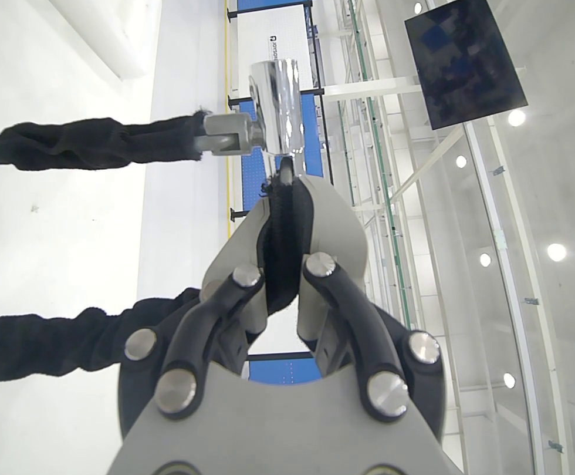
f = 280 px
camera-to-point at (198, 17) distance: 2.32 m
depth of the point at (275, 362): 2.82 m
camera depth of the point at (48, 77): 0.29 m
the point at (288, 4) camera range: 3.02 m
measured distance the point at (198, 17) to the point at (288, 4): 1.33 m
